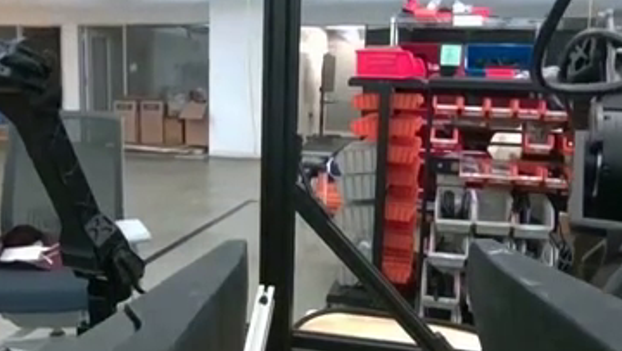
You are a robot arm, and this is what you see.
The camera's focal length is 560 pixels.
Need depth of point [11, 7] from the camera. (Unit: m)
Its depth is about 5.408 metres.
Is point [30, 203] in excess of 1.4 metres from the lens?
yes
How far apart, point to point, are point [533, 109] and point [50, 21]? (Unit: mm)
roughly 4933 millimetres
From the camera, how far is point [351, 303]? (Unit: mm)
Maybe 2841 millimetres.
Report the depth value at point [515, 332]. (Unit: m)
About 0.086 metres from the camera.
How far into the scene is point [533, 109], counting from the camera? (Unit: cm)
Point [533, 109] sits about 217.3 centimetres away.
